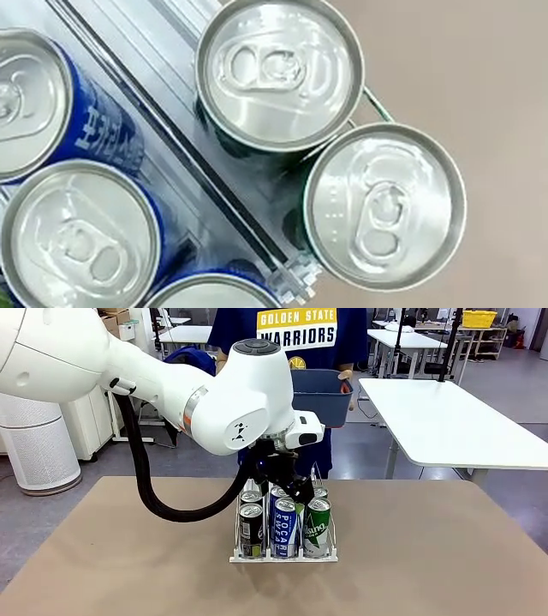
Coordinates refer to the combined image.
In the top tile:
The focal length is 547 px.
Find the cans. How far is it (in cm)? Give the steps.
Location: (82, 245)
Opposite edges: (22, 188), (138, 303)
Span in pixels = √((138 - 22)² + (303 - 188)²) = 163 px
True span ≈ 5.1 cm
Distance from the camera = focal length · true span / span in pixels = 547 · 5.1 / 163 = 17.1 cm
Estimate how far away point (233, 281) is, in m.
0.162
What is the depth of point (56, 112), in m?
0.168
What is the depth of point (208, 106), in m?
0.162
